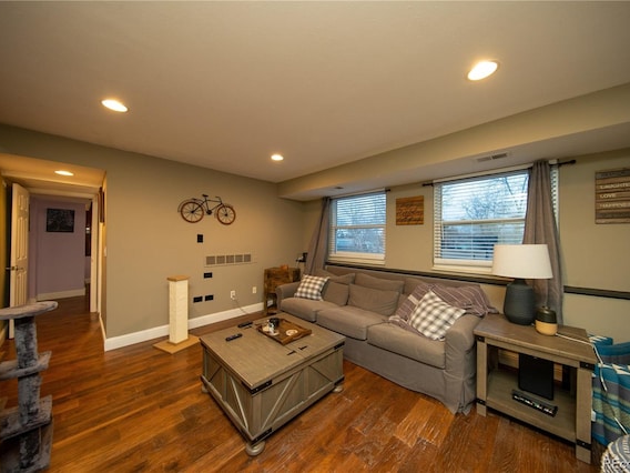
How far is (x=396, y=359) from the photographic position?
228 centimetres

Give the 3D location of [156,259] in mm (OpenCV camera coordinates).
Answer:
(-2069, 297, 3262)

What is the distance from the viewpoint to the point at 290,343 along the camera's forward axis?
81.5 inches

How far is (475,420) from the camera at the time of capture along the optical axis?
182 cm

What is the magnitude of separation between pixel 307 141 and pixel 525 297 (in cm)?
245

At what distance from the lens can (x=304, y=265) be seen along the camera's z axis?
483cm

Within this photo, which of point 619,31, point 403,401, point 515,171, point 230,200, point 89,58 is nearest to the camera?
point 619,31

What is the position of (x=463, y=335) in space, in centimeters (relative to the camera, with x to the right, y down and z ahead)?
(118, 79, 192)

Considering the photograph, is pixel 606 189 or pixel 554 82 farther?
pixel 606 189

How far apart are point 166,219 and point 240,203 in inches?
43.5

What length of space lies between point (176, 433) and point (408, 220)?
319cm

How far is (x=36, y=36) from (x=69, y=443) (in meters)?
2.39

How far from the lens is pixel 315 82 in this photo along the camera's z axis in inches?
63.5

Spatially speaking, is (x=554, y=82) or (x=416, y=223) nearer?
(x=554, y=82)

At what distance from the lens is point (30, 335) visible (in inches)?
58.6

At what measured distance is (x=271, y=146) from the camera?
273 centimetres

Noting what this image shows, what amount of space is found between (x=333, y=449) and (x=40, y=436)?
1807mm

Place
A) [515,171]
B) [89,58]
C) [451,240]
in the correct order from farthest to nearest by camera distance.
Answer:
[451,240] > [515,171] > [89,58]

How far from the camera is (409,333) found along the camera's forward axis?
7.50 feet

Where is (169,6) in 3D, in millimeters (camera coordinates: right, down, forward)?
(-639, -1014, 1091)

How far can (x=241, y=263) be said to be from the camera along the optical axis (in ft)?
13.6

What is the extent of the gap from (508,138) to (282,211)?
353cm

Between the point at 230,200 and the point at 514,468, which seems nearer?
the point at 514,468
